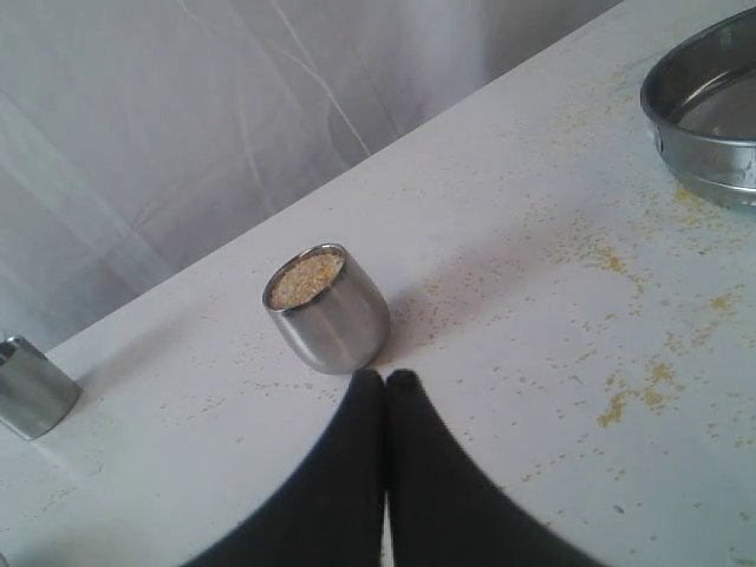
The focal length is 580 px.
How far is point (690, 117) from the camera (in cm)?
44.0
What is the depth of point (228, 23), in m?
0.71
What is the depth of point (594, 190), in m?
0.44
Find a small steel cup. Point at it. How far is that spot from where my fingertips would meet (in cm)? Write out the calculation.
Where the fingertips would meet: pixel (384, 412), depth ≈ 12.0 cm
Small steel cup: pixel (337, 331), depth ≈ 37.6 cm
Forward = object depth - fingertip depth = 37.6 - 12.0 = 25.6 cm
Right of the fingertips ≈ -2.7 cm
Down from the fingertips ≈ 1.6 cm
Distance = √(forward² + right² + down²) = √(25.6² + (-2.7)² + 1.6²) = 25.8 cm
